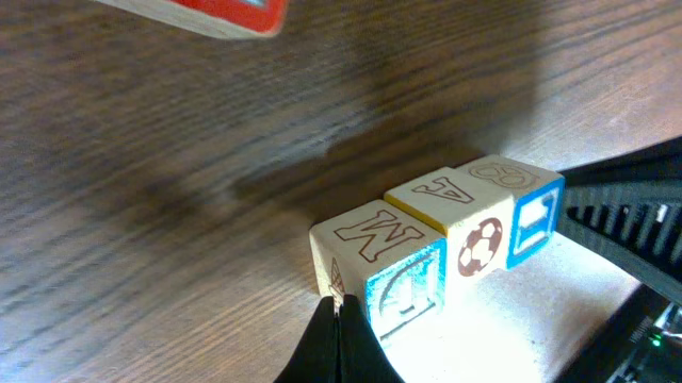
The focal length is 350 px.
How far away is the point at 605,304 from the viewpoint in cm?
34.5

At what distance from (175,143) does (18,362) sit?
61 mm

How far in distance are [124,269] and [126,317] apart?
14mm

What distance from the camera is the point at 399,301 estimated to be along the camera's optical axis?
0.10 m

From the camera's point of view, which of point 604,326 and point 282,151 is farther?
point 604,326

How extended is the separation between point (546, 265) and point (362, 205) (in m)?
0.17

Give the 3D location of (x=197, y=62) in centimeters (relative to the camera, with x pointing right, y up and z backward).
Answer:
(-3.3, 3.0, -7.8)

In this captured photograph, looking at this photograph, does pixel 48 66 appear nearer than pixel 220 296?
Yes

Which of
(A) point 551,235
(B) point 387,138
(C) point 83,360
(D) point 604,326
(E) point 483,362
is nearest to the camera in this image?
(C) point 83,360

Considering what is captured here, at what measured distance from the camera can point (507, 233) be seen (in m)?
0.12

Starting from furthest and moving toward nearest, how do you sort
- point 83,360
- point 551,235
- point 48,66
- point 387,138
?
point 551,235
point 387,138
point 83,360
point 48,66

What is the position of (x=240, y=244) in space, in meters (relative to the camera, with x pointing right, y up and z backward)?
(-0.029, -0.015, -0.099)

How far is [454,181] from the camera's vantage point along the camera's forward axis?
0.12 m

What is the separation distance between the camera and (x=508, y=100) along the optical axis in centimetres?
14.5

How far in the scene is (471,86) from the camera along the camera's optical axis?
0.13 metres

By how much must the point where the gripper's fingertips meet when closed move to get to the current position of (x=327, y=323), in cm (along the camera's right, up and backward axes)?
(-0.2, 0.4, 1.8)

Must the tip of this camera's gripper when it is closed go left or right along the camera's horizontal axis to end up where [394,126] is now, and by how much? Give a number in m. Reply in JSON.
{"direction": "right", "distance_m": 0.018}

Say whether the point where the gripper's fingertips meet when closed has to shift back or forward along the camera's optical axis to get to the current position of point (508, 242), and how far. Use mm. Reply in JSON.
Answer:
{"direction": "forward", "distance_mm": 22}

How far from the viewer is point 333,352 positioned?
0.07 metres

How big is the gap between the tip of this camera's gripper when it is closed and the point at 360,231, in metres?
0.03

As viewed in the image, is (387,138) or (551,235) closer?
(387,138)

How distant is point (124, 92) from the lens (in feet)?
0.24

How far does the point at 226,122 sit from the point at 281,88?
0.056ft

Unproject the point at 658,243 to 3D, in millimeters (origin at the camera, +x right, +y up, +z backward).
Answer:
(115, -19, -125)

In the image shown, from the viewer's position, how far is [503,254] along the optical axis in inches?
4.64

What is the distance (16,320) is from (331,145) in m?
0.09
